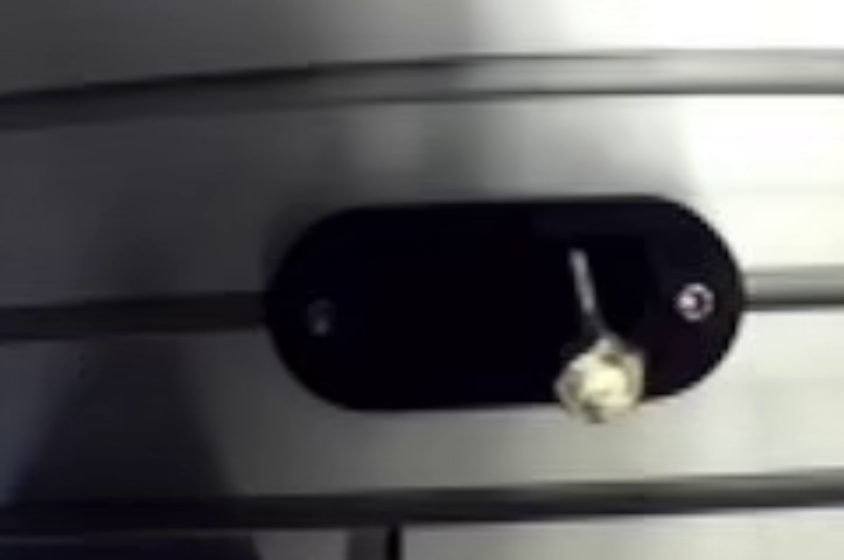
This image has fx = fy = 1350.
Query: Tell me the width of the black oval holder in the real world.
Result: 0.044 metres
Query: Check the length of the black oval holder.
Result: 0.105 metres
